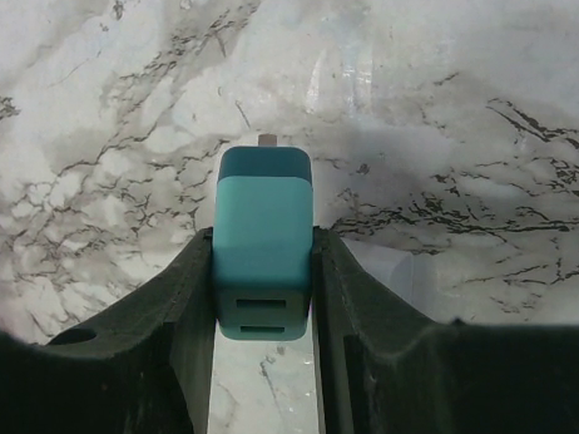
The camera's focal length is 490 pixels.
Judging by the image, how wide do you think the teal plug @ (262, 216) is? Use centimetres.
2.5 cm.
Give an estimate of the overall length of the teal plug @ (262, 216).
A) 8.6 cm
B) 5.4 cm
B
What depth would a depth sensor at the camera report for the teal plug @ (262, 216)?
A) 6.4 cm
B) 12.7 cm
B
